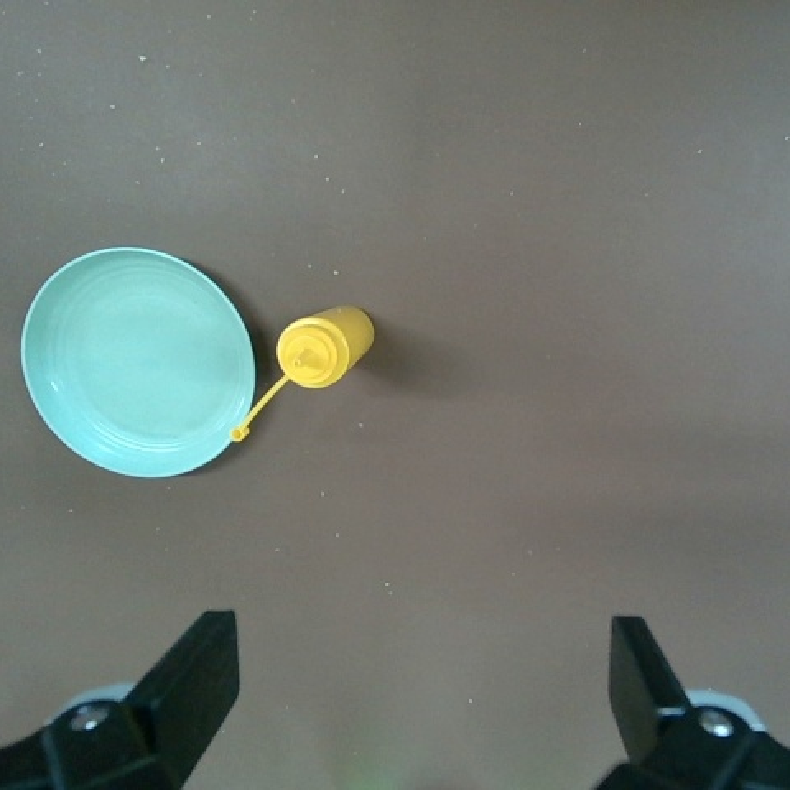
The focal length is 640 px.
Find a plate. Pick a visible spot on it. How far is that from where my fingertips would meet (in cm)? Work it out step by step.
Where the fingertips would meet: pixel (429, 629), depth: about 16.4 cm
Plate: pixel (135, 346), depth: about 55.5 cm
Ahead = object depth - fingertip depth = 55.5 - 16.4 = 39.1 cm
Right of the fingertips: about -28.3 cm
Down from the fingertips: about -10.5 cm
Distance = sqrt(ahead^2 + right^2 + down^2) = sqrt(39.1^2 + (-28.3)^2 + (-10.5)^2) = 49.4 cm
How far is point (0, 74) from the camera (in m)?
0.514
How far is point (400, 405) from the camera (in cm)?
57.2
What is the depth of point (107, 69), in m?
0.513
